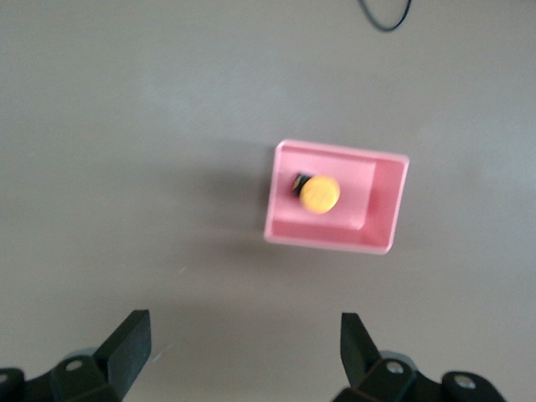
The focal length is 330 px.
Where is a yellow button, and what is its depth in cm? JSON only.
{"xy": [321, 192], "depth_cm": 33.7}
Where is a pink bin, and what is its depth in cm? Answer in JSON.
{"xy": [360, 224], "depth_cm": 43.2}
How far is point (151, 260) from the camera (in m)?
0.421
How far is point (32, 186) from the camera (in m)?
0.393
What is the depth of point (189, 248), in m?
0.422
